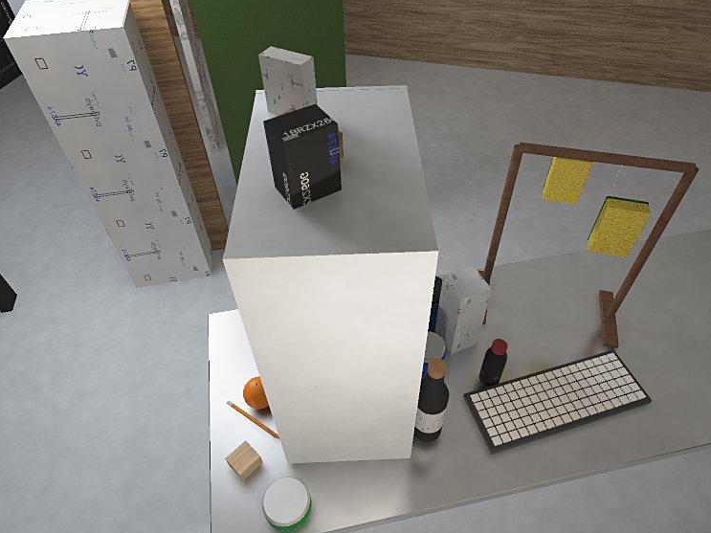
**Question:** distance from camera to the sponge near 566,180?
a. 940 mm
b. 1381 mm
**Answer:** a

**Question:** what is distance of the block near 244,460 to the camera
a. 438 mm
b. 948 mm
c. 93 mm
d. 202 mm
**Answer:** b

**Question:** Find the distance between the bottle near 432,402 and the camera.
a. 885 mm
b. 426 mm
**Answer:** a

